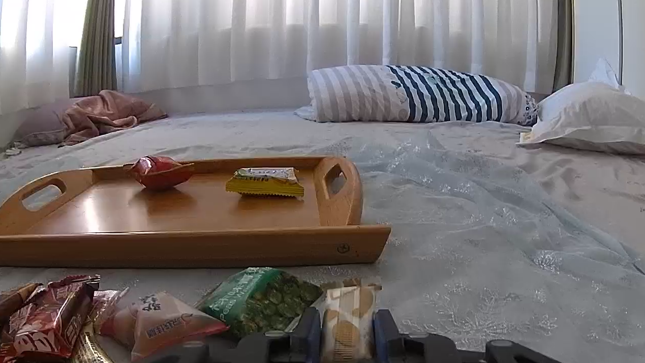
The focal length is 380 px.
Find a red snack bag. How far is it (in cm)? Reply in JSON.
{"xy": [158, 172], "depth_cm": 36.2}
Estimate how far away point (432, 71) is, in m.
1.44
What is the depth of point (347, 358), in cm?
11.7
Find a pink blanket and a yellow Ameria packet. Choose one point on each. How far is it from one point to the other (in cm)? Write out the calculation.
Pink blanket: pixel (93, 122), depth ≈ 100.9 cm
Yellow Ameria packet: pixel (279, 181), depth ≈ 36.4 cm
Offset across the image ≈ 82.7 cm
Depth offset = 100.9 − 36.4 = 64.5 cm
Straight-line distance = √(offset across the image² + depth offset²) = √(82.7² + 64.5²) = 104.9 cm
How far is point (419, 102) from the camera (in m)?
1.26
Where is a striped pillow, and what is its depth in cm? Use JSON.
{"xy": [387, 92], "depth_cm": 123.9}
